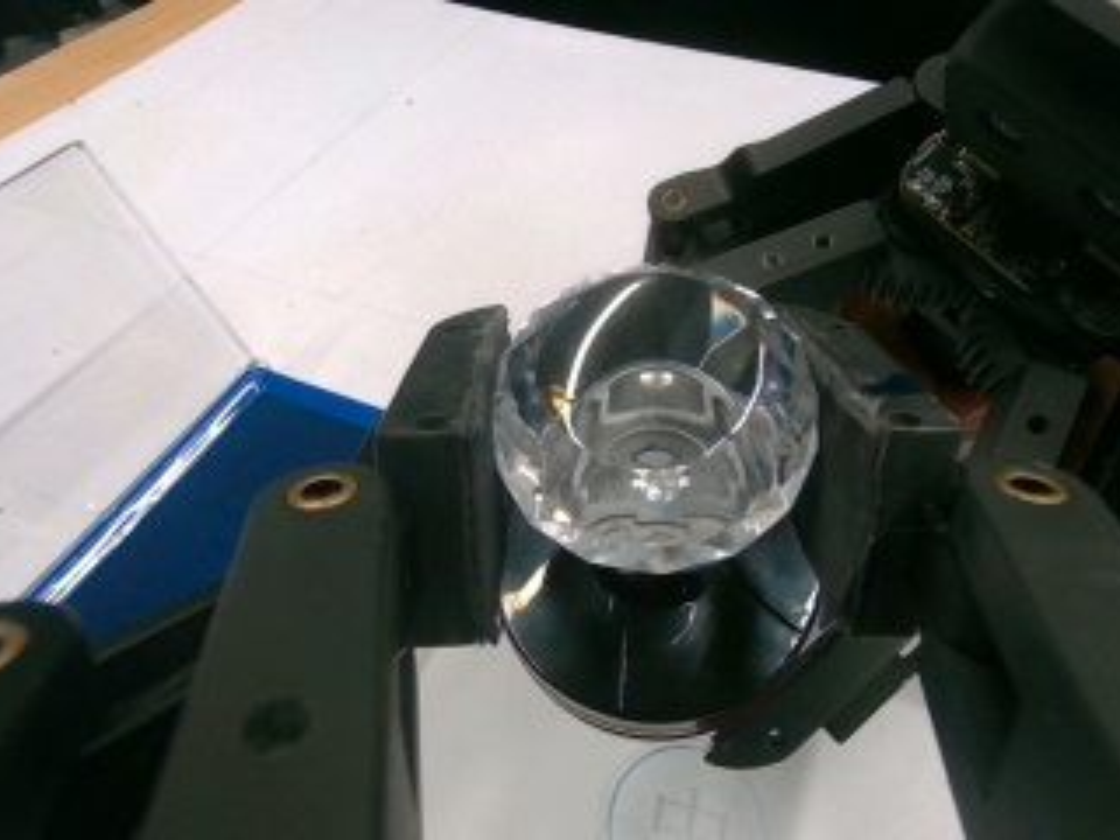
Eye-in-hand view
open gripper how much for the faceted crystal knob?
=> Around 3.6 centimetres, I'd say.
